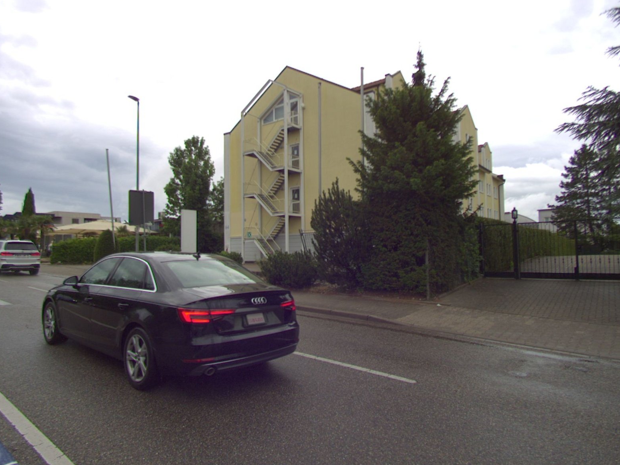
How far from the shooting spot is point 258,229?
103 ft

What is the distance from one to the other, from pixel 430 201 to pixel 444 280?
2066mm

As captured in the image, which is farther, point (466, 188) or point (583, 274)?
point (583, 274)

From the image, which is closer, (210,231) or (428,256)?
(428,256)

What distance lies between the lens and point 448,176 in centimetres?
1046

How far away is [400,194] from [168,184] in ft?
106

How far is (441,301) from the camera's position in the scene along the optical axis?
411 inches

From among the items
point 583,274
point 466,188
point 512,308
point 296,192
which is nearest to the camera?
point 512,308

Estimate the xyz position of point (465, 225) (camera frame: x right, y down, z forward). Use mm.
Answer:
(4675, -198, 12246)

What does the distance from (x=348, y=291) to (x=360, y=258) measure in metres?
1.07

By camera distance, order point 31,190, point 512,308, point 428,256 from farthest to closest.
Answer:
1. point 31,190
2. point 428,256
3. point 512,308

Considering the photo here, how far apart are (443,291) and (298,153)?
74.1 ft

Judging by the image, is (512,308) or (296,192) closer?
(512,308)

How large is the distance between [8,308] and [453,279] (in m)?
11.5

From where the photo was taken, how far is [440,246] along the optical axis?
10411 mm

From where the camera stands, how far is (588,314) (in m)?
8.82

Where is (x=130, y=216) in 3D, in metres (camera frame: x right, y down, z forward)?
(-8.31, -0.72, 18.05)

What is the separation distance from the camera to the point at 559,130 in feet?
37.7

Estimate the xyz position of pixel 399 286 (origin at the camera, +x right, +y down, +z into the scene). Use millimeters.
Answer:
(2352, 1373, 10581)

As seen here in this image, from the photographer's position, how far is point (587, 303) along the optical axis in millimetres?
9674

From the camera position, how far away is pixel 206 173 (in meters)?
37.6

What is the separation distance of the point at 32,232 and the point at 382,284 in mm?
33325

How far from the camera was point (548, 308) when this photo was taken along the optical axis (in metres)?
9.36
